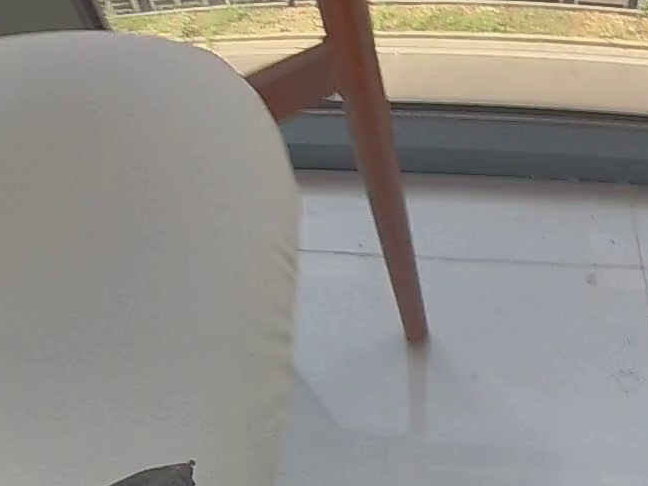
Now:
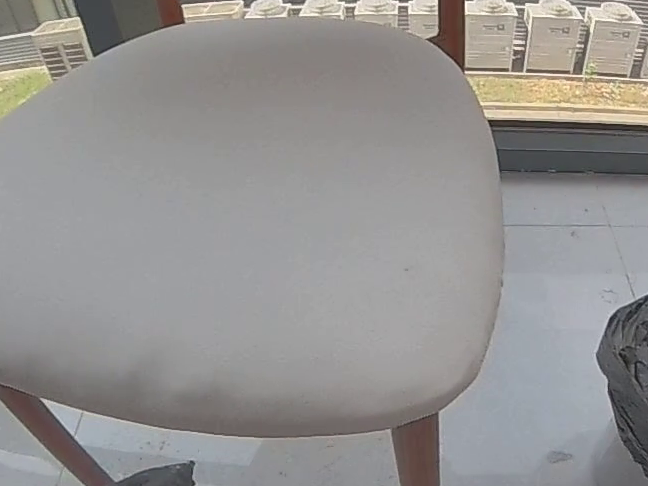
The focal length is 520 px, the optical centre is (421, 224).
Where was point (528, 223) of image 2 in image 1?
[534, 260]
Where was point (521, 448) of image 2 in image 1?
out of view
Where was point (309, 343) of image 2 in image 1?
out of view
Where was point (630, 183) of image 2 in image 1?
out of view
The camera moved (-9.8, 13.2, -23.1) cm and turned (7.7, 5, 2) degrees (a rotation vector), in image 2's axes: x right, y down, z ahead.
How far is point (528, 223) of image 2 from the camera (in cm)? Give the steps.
In image 1: (534, 260)
Lens distortion: small
Without the rotation = (534, 260) rotated by (-7.7, -5, -2) degrees = (491, 327)
Parallax in y = 327 - 223 = 104 px
Pixels from centre = 327 - 224 = 103 px
Depth = (focal length * move down - pixels from centre * move ahead) / parallax = (520 * 13.2 - 103 * (-23.1)) / 104 = (6864 - (-2379.3)) / 104 = 9243.3 / 104 = 88.9 cm
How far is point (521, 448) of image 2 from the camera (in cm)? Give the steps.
In image 1: out of view, so can't triangulate
Estimated depth ≈ 60.4 cm
